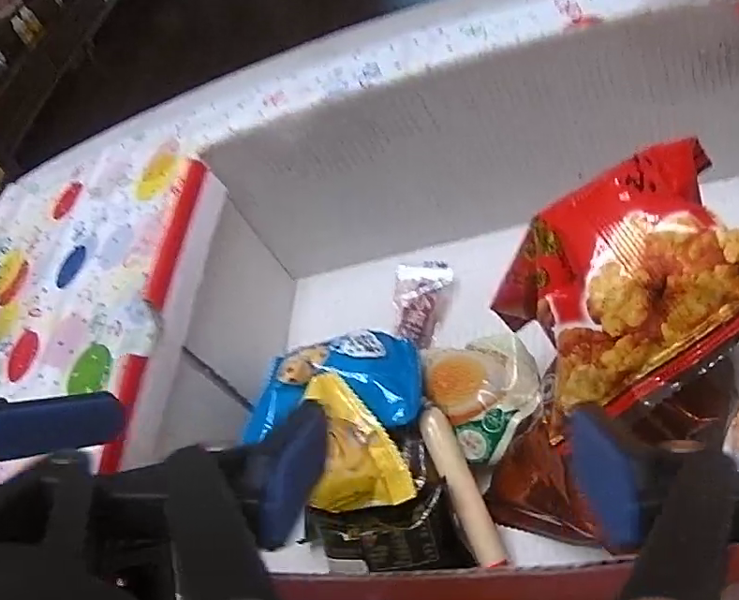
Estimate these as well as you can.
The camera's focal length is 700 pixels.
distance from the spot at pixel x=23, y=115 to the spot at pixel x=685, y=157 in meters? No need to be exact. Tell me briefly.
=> Looks like 2.9 m.
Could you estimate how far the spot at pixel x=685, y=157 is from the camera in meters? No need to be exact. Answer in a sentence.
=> It's about 0.2 m away.
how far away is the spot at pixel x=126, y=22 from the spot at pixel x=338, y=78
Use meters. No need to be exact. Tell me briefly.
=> roughly 3.2 m
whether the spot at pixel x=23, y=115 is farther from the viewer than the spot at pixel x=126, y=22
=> no
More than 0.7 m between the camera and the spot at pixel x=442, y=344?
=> no
